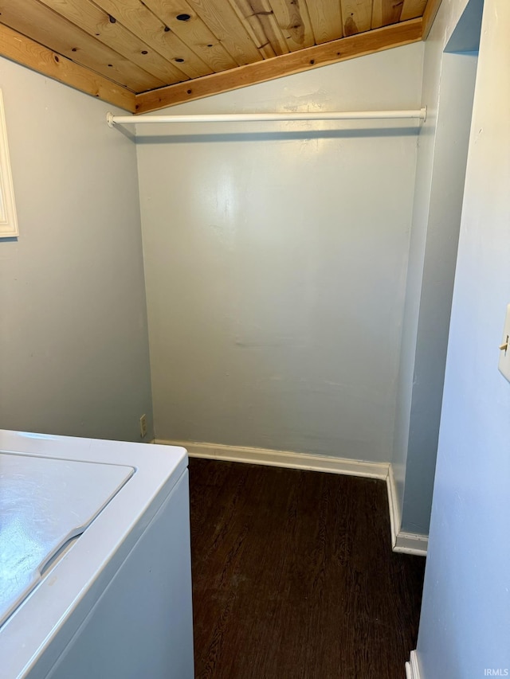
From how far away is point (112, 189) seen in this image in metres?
2.15

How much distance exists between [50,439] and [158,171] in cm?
172

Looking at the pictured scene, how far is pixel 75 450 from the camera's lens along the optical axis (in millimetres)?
1050

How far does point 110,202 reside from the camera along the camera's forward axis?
7.01 ft

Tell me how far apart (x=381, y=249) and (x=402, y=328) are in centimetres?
43

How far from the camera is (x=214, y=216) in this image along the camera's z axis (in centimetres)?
236

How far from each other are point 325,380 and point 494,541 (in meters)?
1.74

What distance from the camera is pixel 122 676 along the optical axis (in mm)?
766

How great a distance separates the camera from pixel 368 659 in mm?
1468

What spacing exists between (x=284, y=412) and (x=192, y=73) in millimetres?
1857

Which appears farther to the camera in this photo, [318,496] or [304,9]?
[318,496]

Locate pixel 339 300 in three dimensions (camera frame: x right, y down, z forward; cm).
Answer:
(46, -21, 234)

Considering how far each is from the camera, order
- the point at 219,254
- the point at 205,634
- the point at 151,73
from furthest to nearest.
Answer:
the point at 219,254 → the point at 151,73 → the point at 205,634

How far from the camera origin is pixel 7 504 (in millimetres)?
853

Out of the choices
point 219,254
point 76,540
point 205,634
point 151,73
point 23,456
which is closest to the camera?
point 76,540

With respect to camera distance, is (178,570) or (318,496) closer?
(178,570)

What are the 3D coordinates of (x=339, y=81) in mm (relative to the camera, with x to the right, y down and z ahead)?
(410, -1246, 2084)

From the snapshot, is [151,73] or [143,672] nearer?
[143,672]

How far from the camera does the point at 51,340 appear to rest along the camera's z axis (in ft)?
5.82

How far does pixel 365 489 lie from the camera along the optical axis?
7.90 ft

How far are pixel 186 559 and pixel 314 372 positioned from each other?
1.52 meters

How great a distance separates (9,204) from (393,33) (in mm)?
1801

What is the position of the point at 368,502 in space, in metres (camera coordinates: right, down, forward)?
(0.60, 0.87, 2.29)
